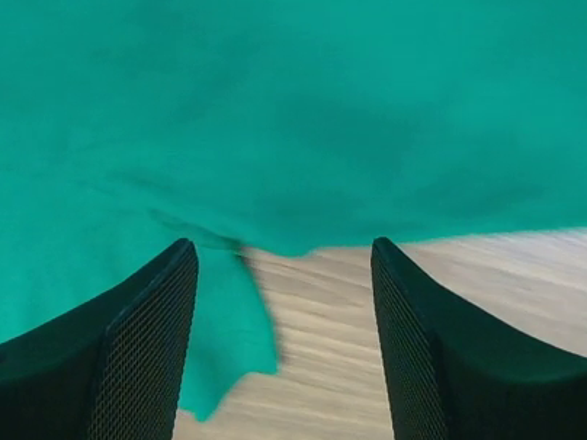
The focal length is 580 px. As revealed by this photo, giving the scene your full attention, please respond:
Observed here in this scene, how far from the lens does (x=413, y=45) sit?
0.182 meters

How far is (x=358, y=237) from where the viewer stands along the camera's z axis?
0.217 metres

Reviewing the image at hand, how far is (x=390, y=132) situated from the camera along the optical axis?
0.645 ft

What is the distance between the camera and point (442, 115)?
7.55 inches

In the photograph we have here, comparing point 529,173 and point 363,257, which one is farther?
point 363,257

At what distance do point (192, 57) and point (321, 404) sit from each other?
6.28 inches

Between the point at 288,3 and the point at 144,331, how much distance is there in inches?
4.73

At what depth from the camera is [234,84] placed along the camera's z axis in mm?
194

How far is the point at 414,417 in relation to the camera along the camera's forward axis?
9.4 centimetres

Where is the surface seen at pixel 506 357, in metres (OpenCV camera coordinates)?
(0.028, 0.018, 0.075)

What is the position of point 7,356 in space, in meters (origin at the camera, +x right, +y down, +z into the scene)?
(-0.039, 0.018, 0.079)

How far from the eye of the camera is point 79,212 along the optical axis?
0.741 feet

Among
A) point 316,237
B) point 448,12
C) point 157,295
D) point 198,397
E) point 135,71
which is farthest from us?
point 198,397

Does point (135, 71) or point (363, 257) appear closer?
point (135, 71)

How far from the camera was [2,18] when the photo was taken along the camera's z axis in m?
0.191

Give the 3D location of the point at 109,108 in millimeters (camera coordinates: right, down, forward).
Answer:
(-65, -40, 203)

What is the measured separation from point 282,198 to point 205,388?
100 mm

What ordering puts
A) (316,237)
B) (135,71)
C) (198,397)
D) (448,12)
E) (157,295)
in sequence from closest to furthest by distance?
(157,295) → (448,12) → (135,71) → (316,237) → (198,397)

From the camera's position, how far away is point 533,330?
0.230 metres

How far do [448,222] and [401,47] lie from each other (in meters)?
0.067

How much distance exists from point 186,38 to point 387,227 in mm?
98

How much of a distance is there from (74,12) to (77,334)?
0.452 ft
